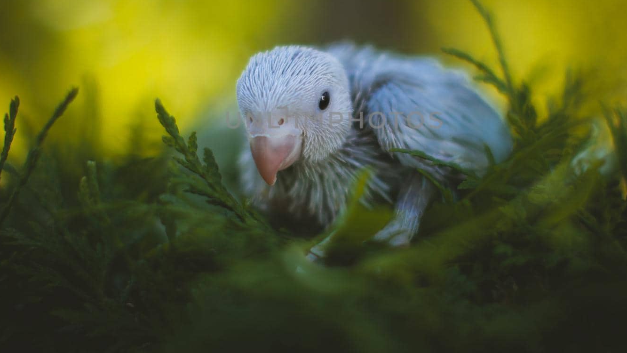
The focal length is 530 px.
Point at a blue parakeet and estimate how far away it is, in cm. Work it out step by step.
Position in the image: (358, 130)
Endpoints: (245, 125), (509, 134)
Apparent span = sqrt((509 - 245)^2 + (134 - 125)^2) = 264 px
True span: about 9.0 cm
Depth = focal length * true span / apparent span = 530 * 9.0 / 264 = 18.1 cm
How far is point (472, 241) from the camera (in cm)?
13.0
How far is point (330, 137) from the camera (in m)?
0.180
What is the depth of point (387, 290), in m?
0.116
